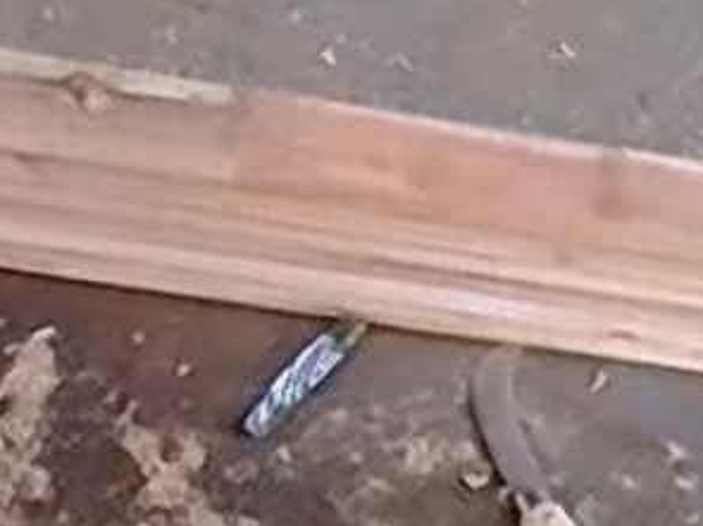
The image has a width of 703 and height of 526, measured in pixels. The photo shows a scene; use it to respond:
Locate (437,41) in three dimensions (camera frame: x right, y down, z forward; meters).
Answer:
(0.104, -0.268, 1.982)

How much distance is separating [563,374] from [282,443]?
143 mm

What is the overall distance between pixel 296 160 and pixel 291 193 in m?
0.02

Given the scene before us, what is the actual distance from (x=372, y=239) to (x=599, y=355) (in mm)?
137

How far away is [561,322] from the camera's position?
2.536 ft

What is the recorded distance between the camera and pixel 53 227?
2.546 feet

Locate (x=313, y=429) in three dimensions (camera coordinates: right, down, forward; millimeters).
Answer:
(-18, 78, 754)

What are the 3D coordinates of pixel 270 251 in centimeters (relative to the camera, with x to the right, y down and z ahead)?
(-3.8, -0.5, 75.8)

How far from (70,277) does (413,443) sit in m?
0.19

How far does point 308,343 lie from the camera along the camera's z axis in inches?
30.46

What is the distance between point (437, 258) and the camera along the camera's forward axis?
2.442ft

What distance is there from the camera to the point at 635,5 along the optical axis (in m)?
2.04

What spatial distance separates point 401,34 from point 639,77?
29.2cm

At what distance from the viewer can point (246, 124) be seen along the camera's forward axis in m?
0.71

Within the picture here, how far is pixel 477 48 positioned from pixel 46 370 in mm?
1275

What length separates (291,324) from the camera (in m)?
0.79

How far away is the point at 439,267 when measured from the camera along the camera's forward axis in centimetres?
75.0

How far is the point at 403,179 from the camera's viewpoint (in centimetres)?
70.0
